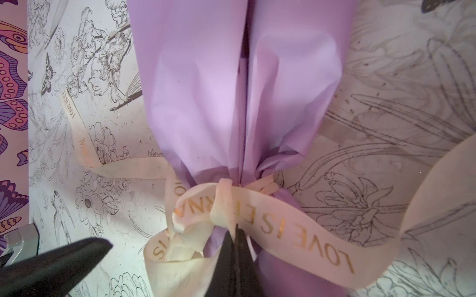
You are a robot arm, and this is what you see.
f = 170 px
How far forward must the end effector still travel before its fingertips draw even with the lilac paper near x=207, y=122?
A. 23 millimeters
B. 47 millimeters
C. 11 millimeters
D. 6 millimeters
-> A.
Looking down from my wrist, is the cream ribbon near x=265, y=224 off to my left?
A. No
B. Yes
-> A.
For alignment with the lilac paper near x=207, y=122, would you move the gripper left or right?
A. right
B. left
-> B.
